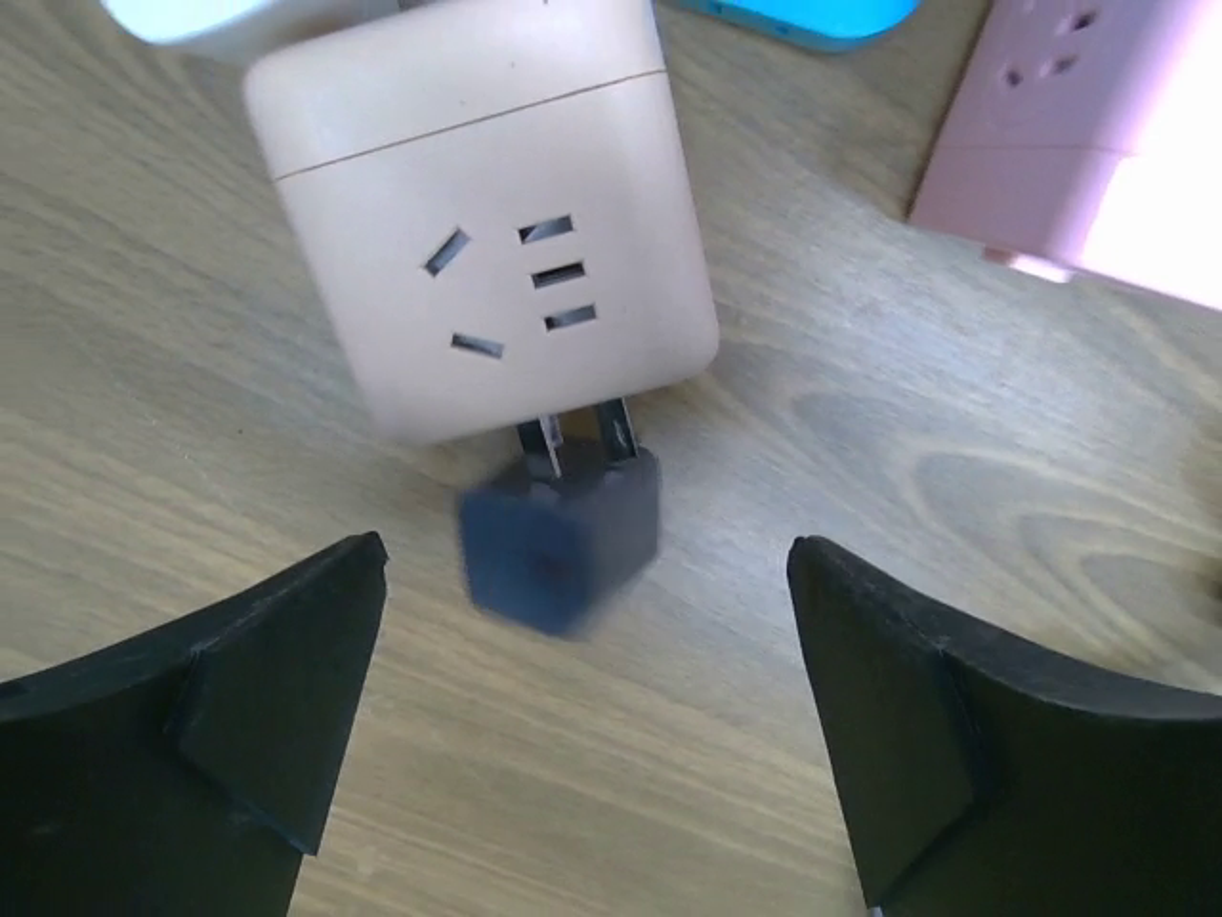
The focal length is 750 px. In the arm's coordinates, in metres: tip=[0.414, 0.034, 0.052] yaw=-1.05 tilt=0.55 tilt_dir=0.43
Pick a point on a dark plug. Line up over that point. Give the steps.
Dark plug: at (558, 545)
Where the gripper would land: (587, 550)
Offset right in the picture: about -0.005 m
Offset up in the picture: about 0.007 m
Picture right, in the arm's axes = (cos(yaw), sin(yaw)) = (cos(-1.05), sin(-1.05)) = (0.498, -0.867)
Picture up, in the arm's axes = (-sin(yaw), cos(yaw)) = (0.867, 0.498)
Move = offset right * picture right + offset up * picture up = -0.005 * (0.498, -0.867) + 0.007 * (0.867, 0.498) = (0.004, 0.008) m
Goal = tip + move = (0.414, 0.034) + (0.004, 0.008) = (0.418, 0.042) m
Distance to move = sqrt(0.004^2 + 0.008^2) = 0.009 m
Lined up to begin with (within 0.02 m)? 0.009 < 0.02, so yes
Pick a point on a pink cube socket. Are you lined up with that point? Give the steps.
Pink cube socket: at (487, 213)
Where the gripper would land: (587, 550)
Offset right in the picture: about -0.012 m
Offset up in the picture: about 0.065 m
Picture right, in the arm's axes = (cos(yaw), sin(yaw)) = (cos(-1.05), sin(-1.05)) = (0.498, -0.867)
Picture up, in the arm's axes = (-sin(yaw), cos(yaw)) = (0.867, 0.498)
Move = offset right * picture right + offset up * picture up = -0.012 * (0.498, -0.867) + 0.065 * (0.867, 0.498) = (0.050, 0.043) m
Goal = tip + move = (0.414, 0.034) + (0.050, 0.043) = (0.464, 0.077) m
Distance to move = sqrt(0.050^2 + 0.043^2) = 0.066 m
Lined up (within 0.02 m)? 0.066 >= 0.02, so no
